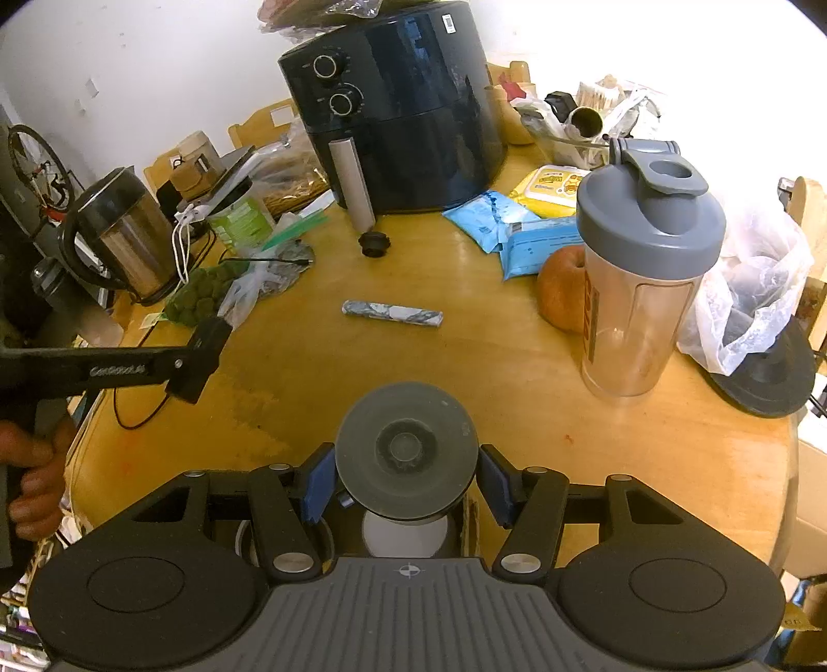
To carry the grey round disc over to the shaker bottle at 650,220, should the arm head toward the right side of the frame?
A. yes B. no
A
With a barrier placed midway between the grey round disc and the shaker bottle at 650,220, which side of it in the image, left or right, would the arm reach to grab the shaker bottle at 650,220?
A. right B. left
A
